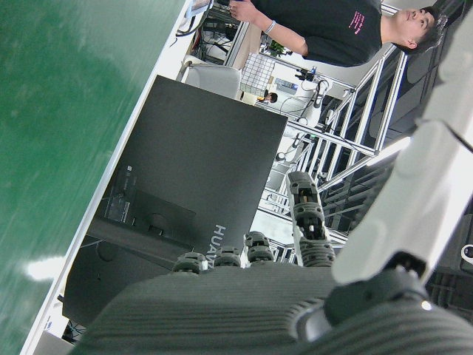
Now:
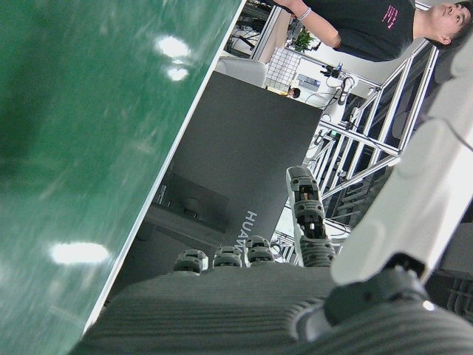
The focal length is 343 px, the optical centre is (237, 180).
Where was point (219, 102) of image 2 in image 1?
[182, 113]
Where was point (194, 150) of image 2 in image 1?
[157, 164]
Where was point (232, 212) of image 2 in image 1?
[200, 227]
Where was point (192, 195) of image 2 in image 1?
[158, 211]
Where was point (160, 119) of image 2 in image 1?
[79, 143]
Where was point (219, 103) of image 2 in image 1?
[182, 114]
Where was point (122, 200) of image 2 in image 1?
[38, 238]
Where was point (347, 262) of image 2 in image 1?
on the gripper
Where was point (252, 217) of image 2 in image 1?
[221, 231]
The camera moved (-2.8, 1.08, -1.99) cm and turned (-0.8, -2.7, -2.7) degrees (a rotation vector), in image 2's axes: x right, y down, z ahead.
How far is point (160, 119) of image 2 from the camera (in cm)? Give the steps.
In image 1: (79, 143)
Lens distortion: small
Corrected for the turn = (79, 143) rotated by (0.8, 2.7, 2.7) degrees = (100, 132)
Shift in x = 100 - 160 = -60 px
Pixels from centre = 100 - 237 = -137 px
Depth = (focal length · move right - pixels from centre · move ahead) / shift = (343 · (-2.8) - (-137) · (-1.99)) / (-60) = (-960.4 - 272.63) / (-60) = -1233.03 / (-60) = 20.6 cm
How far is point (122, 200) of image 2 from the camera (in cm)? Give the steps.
In image 1: (38, 238)
Lens distortion: small
Corrected for the turn = (38, 238) rotated by (0.8, 2.7, 2.7) degrees = (57, 223)
Shift in x = 57 - 122 = -65 px
Pixels from centre = 57 - 237 = -180 px
Depth = (focal length · move right - pixels from centre · move ahead) / shift = (343 · (-2.8) - (-180) · (-1.99)) / (-65) = (-960.4 - 358.2) / (-65) = -1318.6 / (-65) = 20.3 cm
